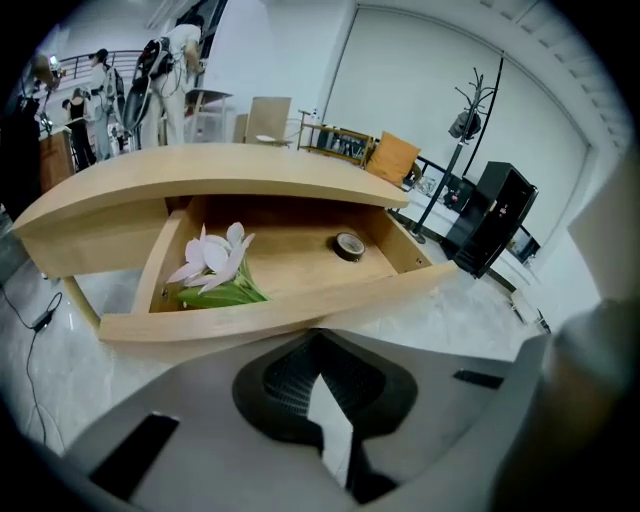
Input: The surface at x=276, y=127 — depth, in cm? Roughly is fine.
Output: 146
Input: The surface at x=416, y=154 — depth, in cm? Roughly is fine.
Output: 110
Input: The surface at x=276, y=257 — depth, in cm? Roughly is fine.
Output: 20
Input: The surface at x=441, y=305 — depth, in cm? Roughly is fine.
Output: 71
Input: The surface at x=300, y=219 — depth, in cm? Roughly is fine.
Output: 28
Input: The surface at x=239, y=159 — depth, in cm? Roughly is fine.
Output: 19
